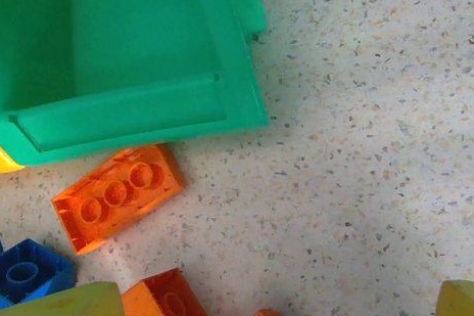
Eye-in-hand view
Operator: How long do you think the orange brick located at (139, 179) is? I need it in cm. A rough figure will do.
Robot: around 7 cm
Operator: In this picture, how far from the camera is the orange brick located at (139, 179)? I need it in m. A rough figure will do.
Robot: around 0.20 m
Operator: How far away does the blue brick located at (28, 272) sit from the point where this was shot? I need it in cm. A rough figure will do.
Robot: around 19 cm
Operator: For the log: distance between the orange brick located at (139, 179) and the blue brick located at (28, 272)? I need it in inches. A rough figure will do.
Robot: around 3 in
